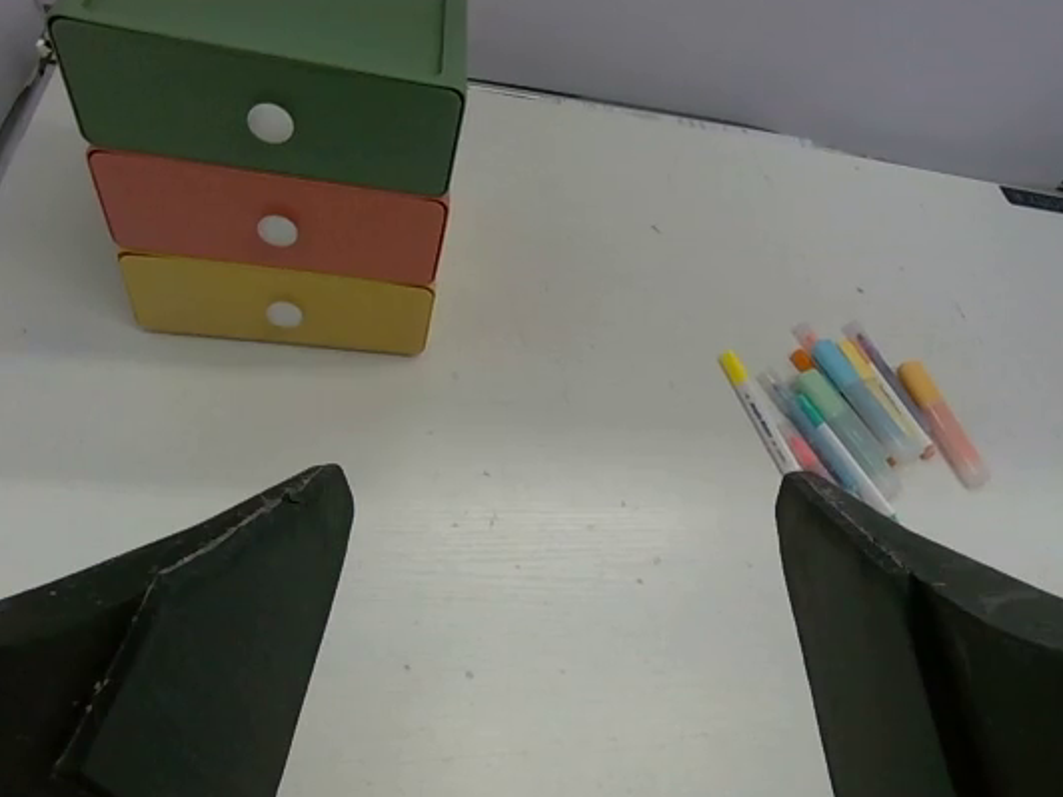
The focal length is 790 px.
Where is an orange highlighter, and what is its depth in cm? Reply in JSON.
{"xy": [944, 424], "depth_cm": 65.5}
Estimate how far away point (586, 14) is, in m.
0.77
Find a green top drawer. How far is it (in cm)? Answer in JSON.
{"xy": [286, 40], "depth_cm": 37.6}
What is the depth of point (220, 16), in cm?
37.2
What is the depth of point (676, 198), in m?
0.75
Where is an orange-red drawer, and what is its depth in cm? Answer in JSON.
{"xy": [178, 208], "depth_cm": 43.2}
